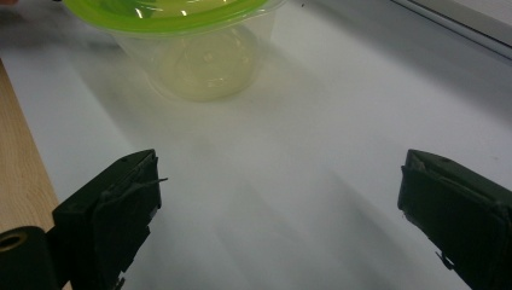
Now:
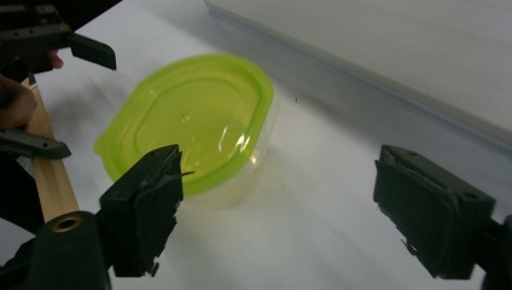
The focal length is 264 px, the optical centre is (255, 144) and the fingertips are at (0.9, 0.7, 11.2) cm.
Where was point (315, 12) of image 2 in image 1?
out of view
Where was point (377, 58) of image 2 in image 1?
out of view
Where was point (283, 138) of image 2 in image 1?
[286, 39]
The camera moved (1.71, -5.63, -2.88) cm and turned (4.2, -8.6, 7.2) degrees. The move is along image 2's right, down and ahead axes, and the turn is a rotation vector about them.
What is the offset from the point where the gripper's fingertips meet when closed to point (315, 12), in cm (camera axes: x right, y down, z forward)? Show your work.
Same point in image 1: out of view, so can't triangulate
Estimated depth ≈ 25.1 cm
Right of the camera ≈ 5.8 cm
Down from the camera ≈ -12.7 cm
Offset = (right, down, depth) − fingertips = (5.8, -12.7, 25.1) − (0.9, 0.7, 11.2) = (4.9, -13.4, 13.9) cm
Would closing now pinch that exact spot? no
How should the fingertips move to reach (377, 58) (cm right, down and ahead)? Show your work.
Same point in image 1: out of view, so can't triangulate
Estimated depth ≈ 20.0 cm
Right of the camera = (x − centre x) × depth ÷ focal length = (377 − 255) × 20.0 ÷ 264 = 9.2 cm
Down from the camera = (y − centre y) × depth ÷ focal length = (58 − 144) × 20.0 ÷ 264 = -6.5 cm
Offset = (right, down, depth) − fingertips = (9.2, -6.5, 20.0) − (0.9, 0.7, 11.2) = (8.3, -7.2, 8.8) cm
Would closing now pinch that exact spot? no
